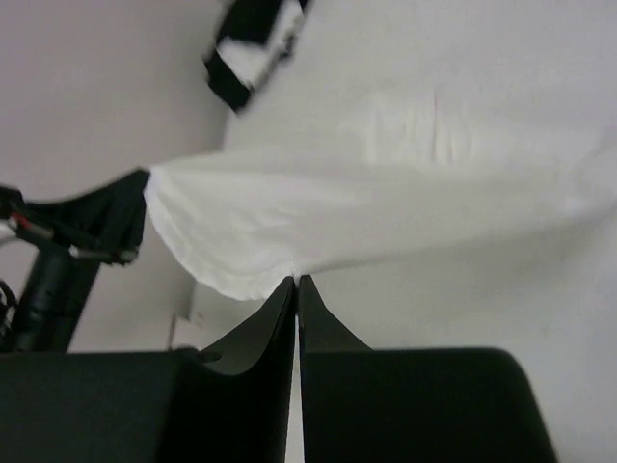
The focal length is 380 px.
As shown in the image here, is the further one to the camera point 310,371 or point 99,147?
point 99,147

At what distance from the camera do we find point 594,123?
308mm

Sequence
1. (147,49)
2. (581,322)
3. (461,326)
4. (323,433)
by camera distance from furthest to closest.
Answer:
(147,49), (461,326), (581,322), (323,433)

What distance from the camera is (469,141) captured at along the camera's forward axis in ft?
1.26

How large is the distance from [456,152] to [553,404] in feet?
0.79

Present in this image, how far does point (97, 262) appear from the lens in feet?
1.19

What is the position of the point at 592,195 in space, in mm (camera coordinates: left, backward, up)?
(-225, -299, 32)

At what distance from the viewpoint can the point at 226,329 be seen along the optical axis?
66.7 centimetres

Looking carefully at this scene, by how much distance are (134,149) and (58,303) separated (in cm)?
49.0

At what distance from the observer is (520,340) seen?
31.6cm

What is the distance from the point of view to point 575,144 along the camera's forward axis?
1.034 feet

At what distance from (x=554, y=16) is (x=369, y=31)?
0.831 ft

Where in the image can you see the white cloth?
(366, 212)

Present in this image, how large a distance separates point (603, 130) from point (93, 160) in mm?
772

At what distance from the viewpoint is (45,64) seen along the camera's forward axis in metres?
0.66

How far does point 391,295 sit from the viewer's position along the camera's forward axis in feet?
1.38

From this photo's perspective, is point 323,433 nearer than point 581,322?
Yes

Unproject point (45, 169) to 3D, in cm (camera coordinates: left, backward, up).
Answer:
(46.9, -66.4, 11.6)
